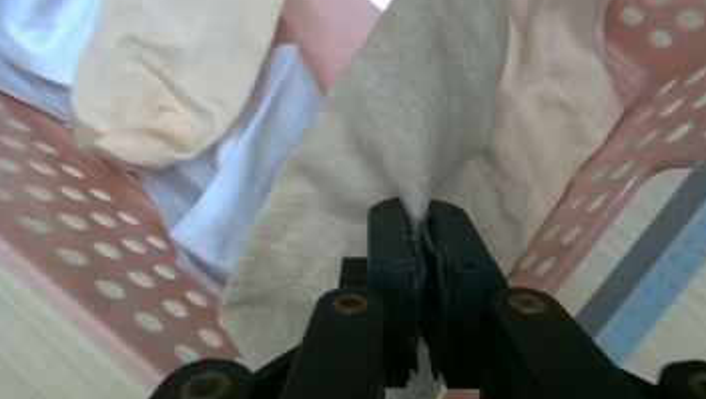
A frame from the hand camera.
Prompt: Now determine: point 63,37 or point 225,119, which is farther from the camera?
Response: Point 63,37.

Prompt: What's the as-the-crow-flies distance from point 119,367 to point 189,235?
Response: 9.0 centimeters.

Prompt: Do you think point 1,87 or point 189,235 is closer to the camera?
Response: Point 189,235.

Prompt: Estimate how far from the lens point 311,59 is.
Response: 19.8 centimeters.

